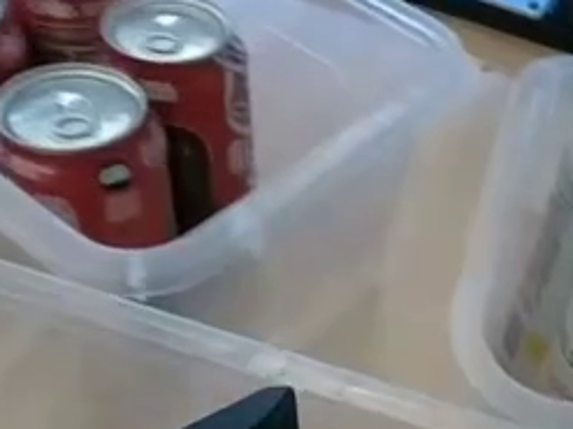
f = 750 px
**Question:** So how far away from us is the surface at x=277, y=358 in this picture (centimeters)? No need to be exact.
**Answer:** 23 cm

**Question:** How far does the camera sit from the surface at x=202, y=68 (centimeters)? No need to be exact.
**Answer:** 36 cm

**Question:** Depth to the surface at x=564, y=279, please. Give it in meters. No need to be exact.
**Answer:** 0.29 m

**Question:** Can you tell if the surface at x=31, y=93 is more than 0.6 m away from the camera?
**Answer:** no

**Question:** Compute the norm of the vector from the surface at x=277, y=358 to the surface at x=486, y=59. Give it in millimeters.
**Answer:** 442 mm

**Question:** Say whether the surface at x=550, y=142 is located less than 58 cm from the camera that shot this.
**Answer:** yes

